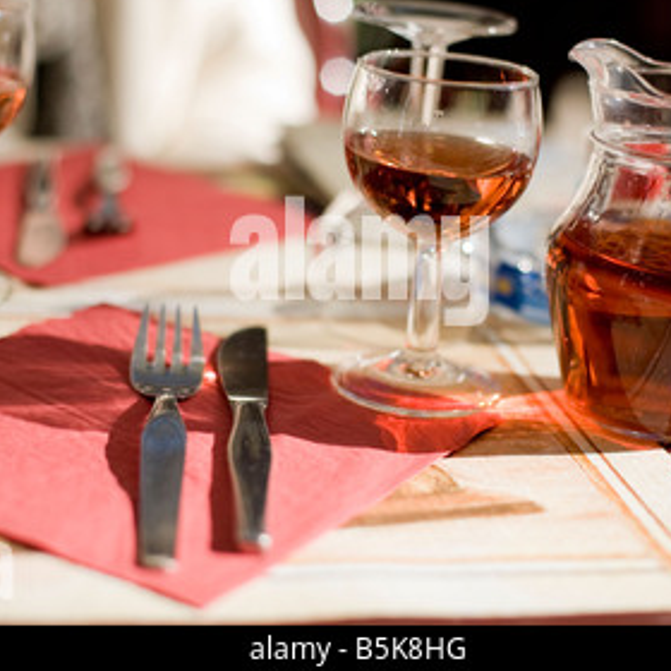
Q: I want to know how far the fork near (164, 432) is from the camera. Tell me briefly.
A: It's about 22.8 in away.
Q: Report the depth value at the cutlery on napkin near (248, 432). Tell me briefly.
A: About 23.3 in.
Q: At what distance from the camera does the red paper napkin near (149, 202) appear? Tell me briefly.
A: About 34.5 in.
